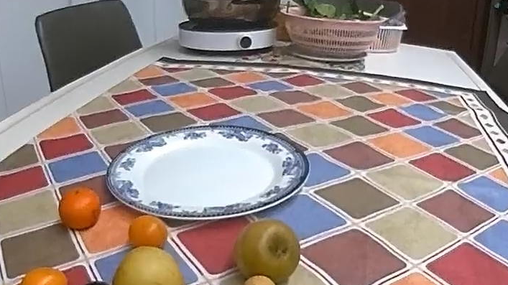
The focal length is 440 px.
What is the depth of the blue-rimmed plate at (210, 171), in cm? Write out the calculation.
Actual size ≈ 21.3 cm
Edge pixels: (108, 184), (306, 160)
Apparent size = √((306 - 108)² + (184 - 160)²) = 199 px
Distance from the camera = focal length · actual size / apparent size = 440 · 21.3 / 199 = 47.1 cm
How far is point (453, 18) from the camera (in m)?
2.264
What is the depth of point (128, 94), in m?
0.735
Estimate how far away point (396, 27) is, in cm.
108.5
